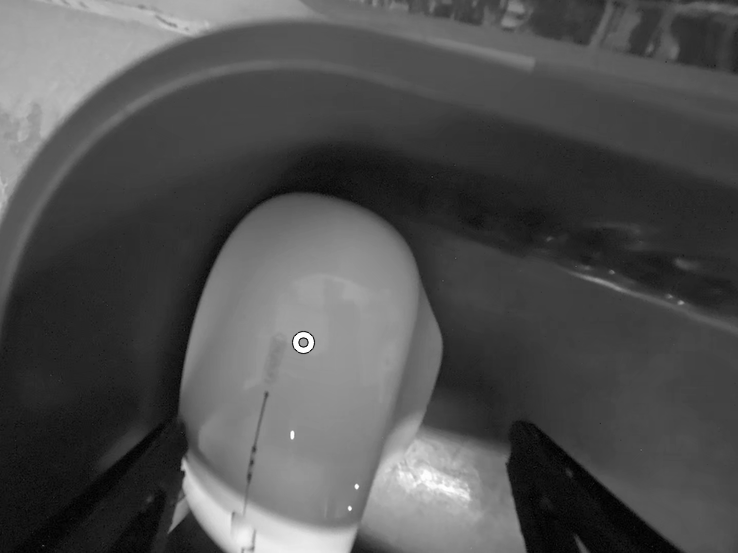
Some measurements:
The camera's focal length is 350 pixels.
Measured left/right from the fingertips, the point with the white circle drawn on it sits 11 millimetres left.
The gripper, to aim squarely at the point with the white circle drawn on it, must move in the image up.
